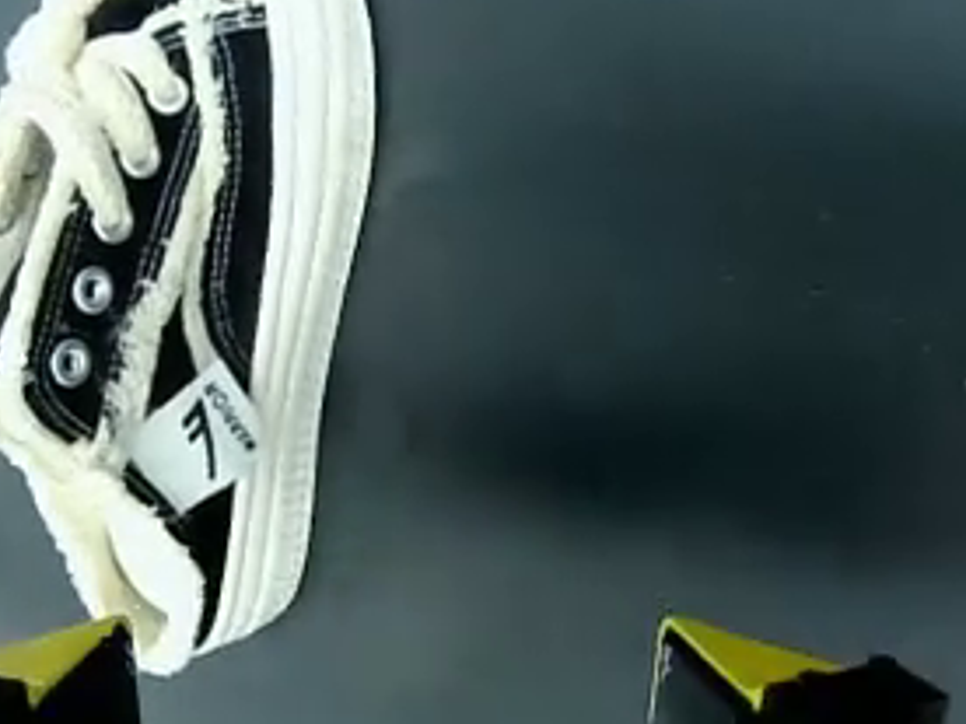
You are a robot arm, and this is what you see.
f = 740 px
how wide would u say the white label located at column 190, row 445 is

1.4in.

